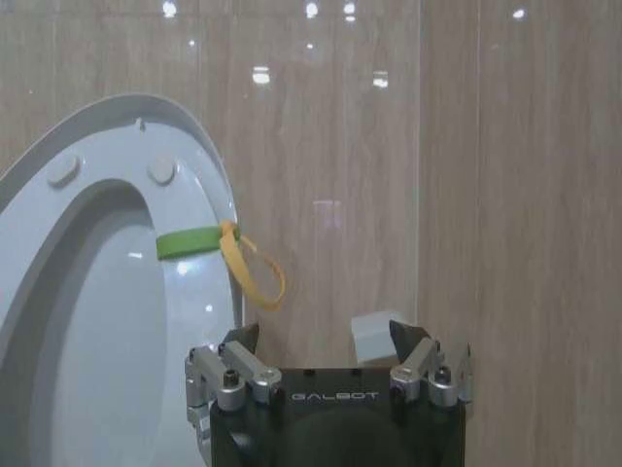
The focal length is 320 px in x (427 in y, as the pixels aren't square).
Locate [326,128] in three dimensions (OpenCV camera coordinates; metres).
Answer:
(0.028, -0.177, 0.695)

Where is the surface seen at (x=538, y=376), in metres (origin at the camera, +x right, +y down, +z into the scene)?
(0.222, 0.104, 0.302)

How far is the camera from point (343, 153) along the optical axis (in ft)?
2.282

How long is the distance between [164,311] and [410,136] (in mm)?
553

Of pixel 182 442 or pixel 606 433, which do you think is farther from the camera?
pixel 182 442

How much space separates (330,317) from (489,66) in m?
0.461

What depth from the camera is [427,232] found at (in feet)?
2.088

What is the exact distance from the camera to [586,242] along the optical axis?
0.827 feet

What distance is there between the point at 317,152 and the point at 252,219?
18.4 cm

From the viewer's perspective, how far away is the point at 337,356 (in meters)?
0.696

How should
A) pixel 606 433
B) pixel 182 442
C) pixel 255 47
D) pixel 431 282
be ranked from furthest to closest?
pixel 255 47, pixel 431 282, pixel 182 442, pixel 606 433

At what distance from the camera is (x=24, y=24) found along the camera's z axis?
703 mm

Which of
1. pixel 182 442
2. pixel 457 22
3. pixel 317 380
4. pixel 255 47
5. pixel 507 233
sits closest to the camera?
pixel 317 380

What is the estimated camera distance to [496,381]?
14.86 inches

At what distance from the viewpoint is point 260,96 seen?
2.284 feet

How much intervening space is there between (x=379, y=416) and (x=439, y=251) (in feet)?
1.611

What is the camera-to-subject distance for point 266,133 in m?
0.698

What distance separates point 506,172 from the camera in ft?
1.200

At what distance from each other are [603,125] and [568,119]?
3.6 centimetres

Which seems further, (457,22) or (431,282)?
(431,282)

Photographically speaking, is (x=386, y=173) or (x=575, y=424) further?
(x=386, y=173)

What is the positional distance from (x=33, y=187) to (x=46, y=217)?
0.045 meters

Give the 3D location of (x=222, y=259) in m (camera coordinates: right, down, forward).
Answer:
(-0.109, 0.021, 0.372)
